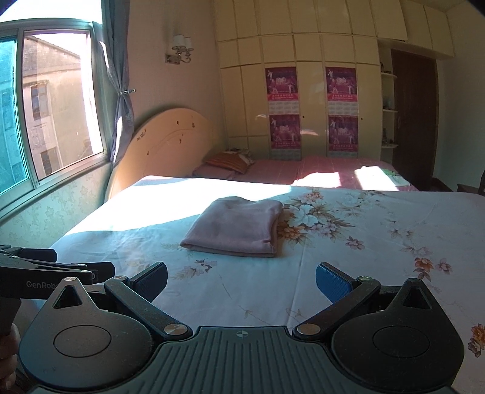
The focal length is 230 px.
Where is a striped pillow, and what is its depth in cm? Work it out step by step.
Pixel: (224, 160)
Edge pixels: (212, 156), (247, 166)
Span in the image = √((247 - 212)² + (166 - 156)²) = 36 px
Real span ≈ 37.1 cm
Distance from the camera = focal length · real span / span in the image = 230 · 37.1 / 36 = 237.0 cm
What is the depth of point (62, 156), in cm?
93.6
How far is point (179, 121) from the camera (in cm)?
179.4
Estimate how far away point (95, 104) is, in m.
1.070
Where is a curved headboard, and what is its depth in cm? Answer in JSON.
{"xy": [172, 144], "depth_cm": 173.7}
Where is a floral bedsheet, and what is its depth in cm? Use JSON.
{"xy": [391, 237], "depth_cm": 55.3}
